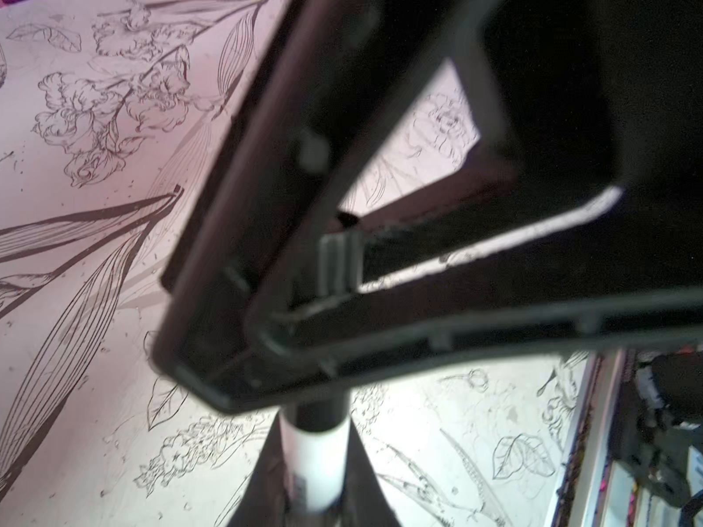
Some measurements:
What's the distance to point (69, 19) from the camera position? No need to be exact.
28cm

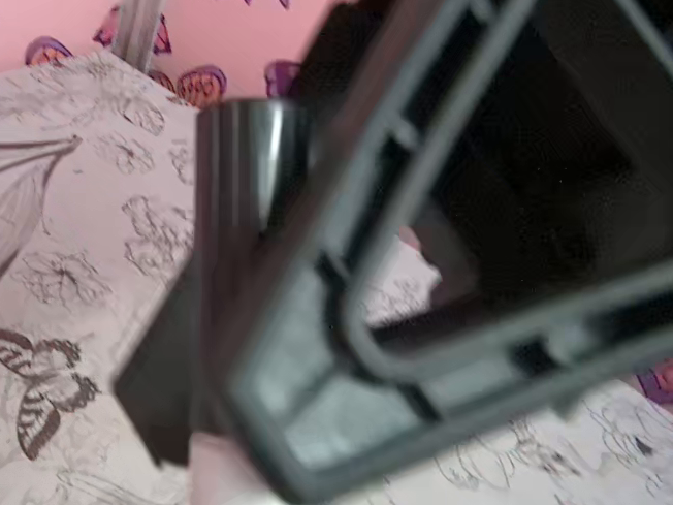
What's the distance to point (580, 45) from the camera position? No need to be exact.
9cm

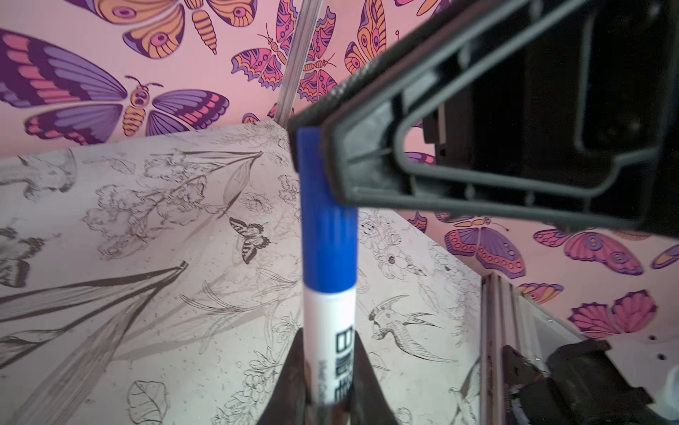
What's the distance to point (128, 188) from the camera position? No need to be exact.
37cm

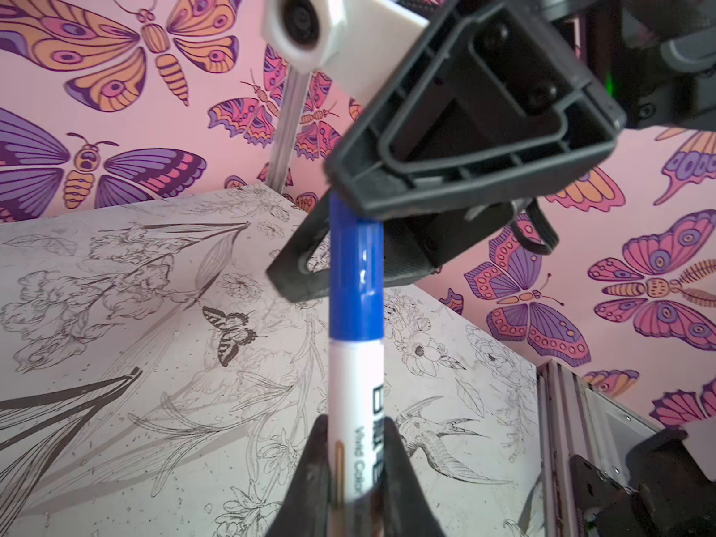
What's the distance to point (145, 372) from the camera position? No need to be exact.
30cm

